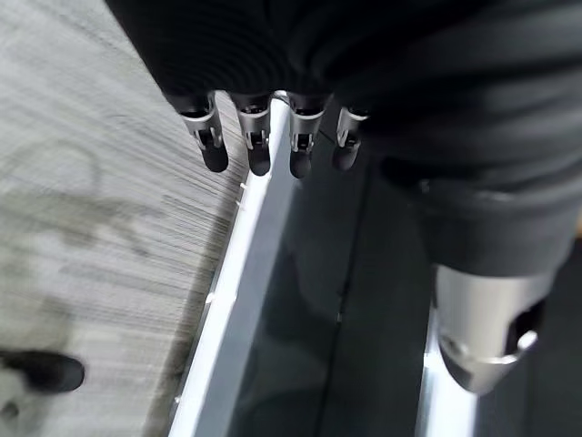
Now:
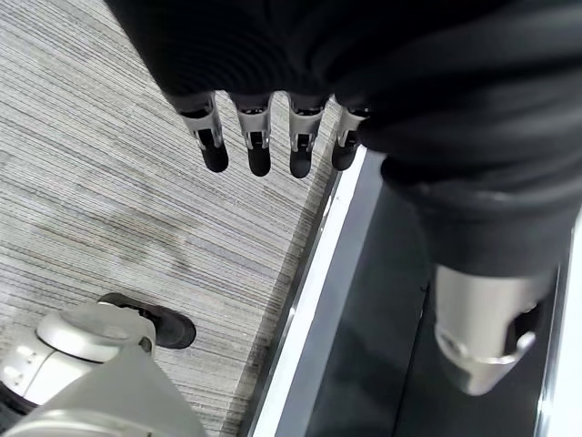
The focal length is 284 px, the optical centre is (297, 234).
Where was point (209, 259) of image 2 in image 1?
[96, 286]
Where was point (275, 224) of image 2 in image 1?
[181, 237]
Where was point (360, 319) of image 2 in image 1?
[276, 335]
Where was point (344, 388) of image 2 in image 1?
[261, 409]
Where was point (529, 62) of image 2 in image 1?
on the gripper
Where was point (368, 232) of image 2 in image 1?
[282, 243]
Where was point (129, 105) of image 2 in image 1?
out of view
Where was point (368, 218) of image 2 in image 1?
[281, 229]
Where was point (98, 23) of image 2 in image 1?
out of view
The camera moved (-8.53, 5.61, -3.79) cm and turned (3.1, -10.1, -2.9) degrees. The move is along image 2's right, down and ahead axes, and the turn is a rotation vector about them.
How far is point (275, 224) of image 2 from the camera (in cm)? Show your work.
Same point in image 1: (181, 237)
Lens distortion: small
Corrected for the turn = (181, 237) rotated by (-3.1, 10.1, 2.9) degrees = (236, 248)
Parallax in x = 236 - 275 = -39 px
Pixels from centre = 236 - 297 = -61 px
Depth = (focal length * move right - pixels from centre * move ahead) / parallax = (284 * (-8.53) - (-61) * (-3.79)) / (-39) = (-2422.52 - 231.19) / (-39) = -2653.71 / (-39) = 68.0 cm
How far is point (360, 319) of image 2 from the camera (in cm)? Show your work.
Same point in image 1: (276, 335)
Lens distortion: small
Corrected for the turn = (276, 335) rotated by (-3.1, 10.1, 2.9) degrees = (321, 353)
Parallax in x = 321 - 360 = -39 px
Pixels from centre = 321 - 297 = 24 px
Depth = (focal length * move right - pixels from centre * move ahead) / parallax = (284 * (-8.53) - 24 * (-3.79)) / (-39) = (-2422.52 - (-90.96)) / (-39) = -2331.56 / (-39) = 59.8 cm
